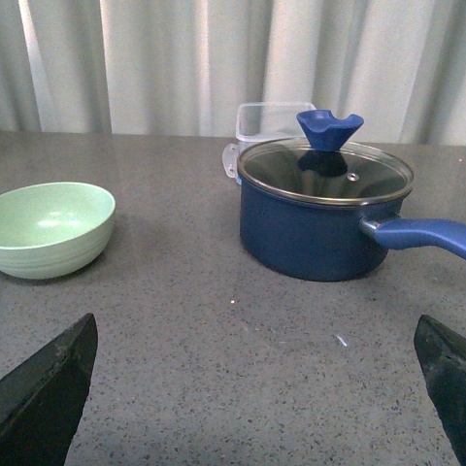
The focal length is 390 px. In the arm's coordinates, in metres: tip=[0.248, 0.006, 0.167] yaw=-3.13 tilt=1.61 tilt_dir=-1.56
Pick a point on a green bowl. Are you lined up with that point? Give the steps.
Green bowl: pixel (36, 232)
Where the gripper would land if lowered straight down: below the image
Offset right in the image ≈ -0.208 m
Offset up in the image ≈ 0.295 m
Image right, in the arm's axes = (cos(yaw), sin(yaw)) = (cos(-3.13), sin(-3.13)) = (-1.000, -0.012)
Image up, in the arm's axes = (-sin(yaw), cos(yaw)) = (0.012, -1.000)
Move = offset right · image right + offset up · image up = -0.208 · (-1.000, -0.012) + 0.295 · (0.012, -1.000) = (0.212, -0.293) m
Goal = tip + move = (0.248, 0.006) + (0.212, -0.293) = (0.460, -0.287) m
Length of the move = √(0.212² + (-0.293)²) = 0.362 m
Lined up (within 0.02 m)? 0.362 ≥ 0.02, so no
